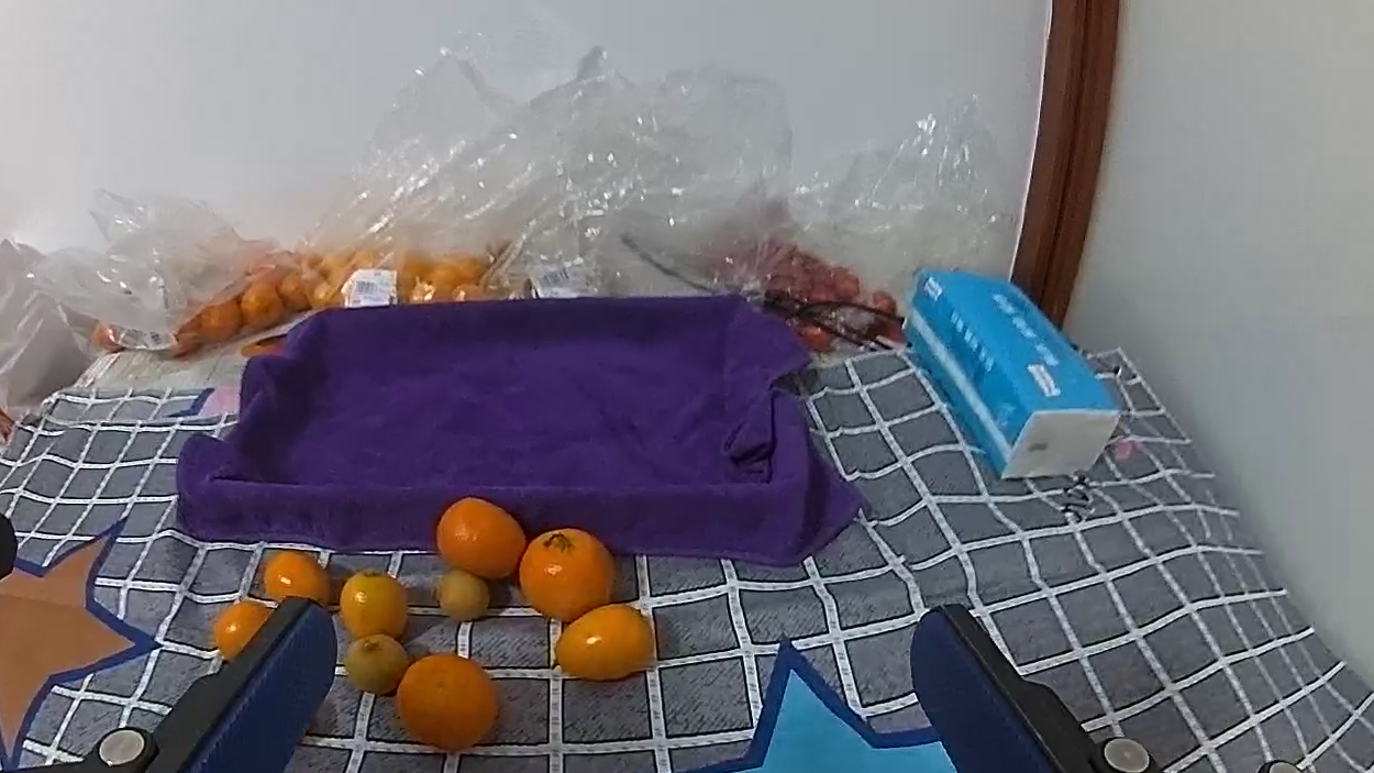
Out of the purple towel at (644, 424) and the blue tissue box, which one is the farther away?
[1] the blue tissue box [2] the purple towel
[2] the purple towel
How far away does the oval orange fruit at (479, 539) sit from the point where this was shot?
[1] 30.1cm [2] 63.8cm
[1] 30.1cm
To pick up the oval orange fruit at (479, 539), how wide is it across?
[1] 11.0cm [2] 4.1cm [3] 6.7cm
[2] 4.1cm
